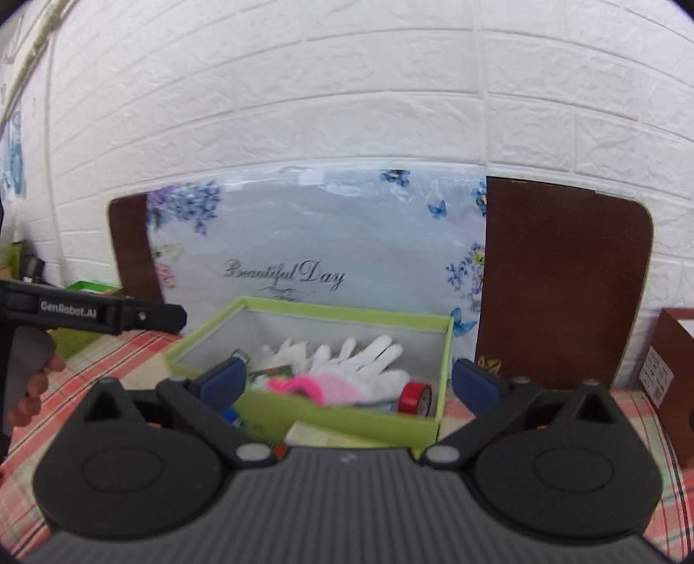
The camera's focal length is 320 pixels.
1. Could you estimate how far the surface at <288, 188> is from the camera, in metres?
0.358 metres
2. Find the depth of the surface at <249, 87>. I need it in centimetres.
34.7 centimetres
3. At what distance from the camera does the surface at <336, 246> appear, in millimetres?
364 millimetres
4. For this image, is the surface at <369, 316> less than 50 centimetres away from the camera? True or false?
True
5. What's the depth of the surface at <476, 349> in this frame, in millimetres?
355 millimetres
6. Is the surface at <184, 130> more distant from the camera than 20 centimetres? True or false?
True
